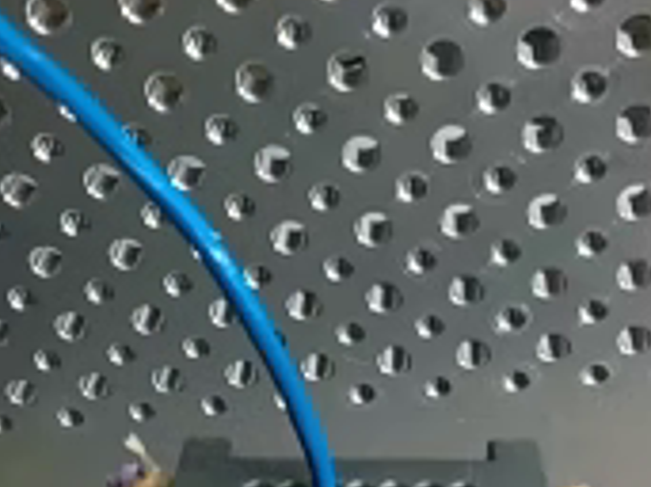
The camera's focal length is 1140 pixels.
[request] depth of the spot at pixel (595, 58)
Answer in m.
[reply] Depth: 0.242 metres.
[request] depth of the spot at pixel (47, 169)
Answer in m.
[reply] Depth: 0.265 metres.
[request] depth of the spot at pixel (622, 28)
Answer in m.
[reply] Depth: 0.240 metres.
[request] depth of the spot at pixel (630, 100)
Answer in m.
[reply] Depth: 0.247 metres.
